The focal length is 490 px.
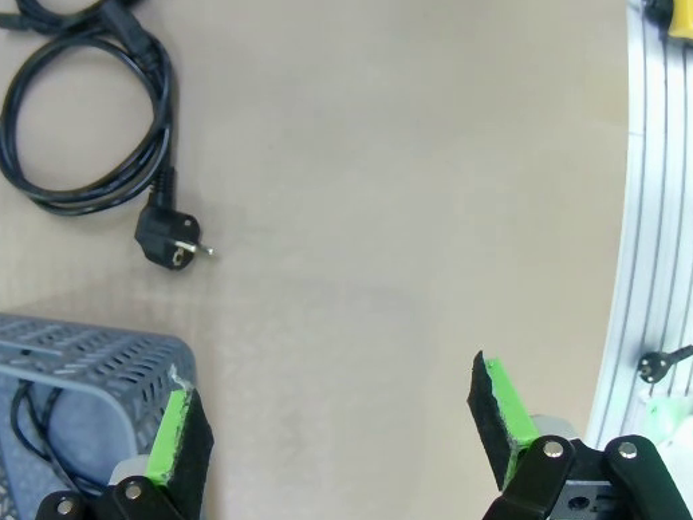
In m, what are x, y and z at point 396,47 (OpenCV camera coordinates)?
(0.033, -0.142, 0.303)

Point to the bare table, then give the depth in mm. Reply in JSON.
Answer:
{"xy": [426, 204], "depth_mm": 316}

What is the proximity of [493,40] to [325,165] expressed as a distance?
0.480 ft

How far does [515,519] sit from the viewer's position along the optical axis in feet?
0.240

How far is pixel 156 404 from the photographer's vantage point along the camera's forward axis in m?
0.250

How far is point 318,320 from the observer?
0.326 m

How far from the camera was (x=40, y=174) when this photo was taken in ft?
1.041

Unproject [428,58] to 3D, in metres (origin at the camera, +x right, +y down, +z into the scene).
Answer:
(0.055, -0.135, 0.304)

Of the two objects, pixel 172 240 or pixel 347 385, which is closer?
pixel 172 240

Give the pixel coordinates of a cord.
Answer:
(30, 421)

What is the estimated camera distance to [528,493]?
80mm

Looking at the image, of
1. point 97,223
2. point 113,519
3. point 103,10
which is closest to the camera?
point 113,519

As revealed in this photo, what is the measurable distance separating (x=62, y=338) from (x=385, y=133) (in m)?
0.256

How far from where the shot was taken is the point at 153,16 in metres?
0.302

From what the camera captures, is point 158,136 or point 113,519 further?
point 158,136

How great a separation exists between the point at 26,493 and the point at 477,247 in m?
0.451

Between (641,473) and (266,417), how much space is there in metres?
0.291

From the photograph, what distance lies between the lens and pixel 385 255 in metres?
0.320

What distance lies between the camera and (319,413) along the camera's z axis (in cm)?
33.5
